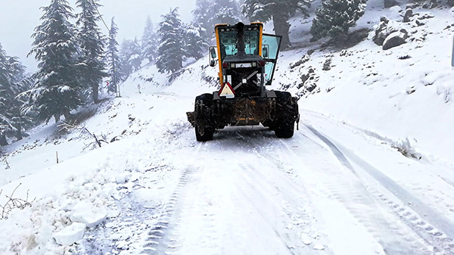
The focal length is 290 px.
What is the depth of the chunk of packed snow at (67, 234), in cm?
311.3
